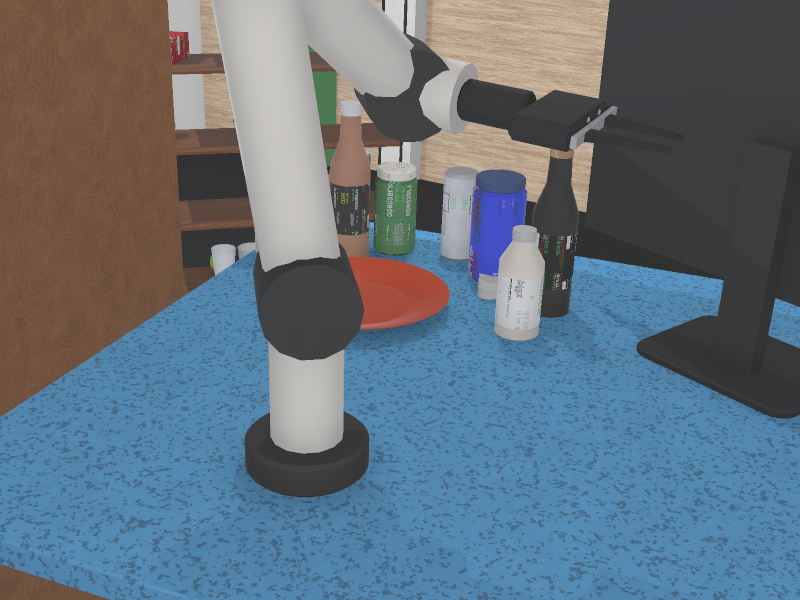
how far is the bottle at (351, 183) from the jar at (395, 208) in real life 0.08 metres
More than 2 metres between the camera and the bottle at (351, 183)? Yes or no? no
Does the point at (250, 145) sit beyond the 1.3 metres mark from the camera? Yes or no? no
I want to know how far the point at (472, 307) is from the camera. 1.39 metres
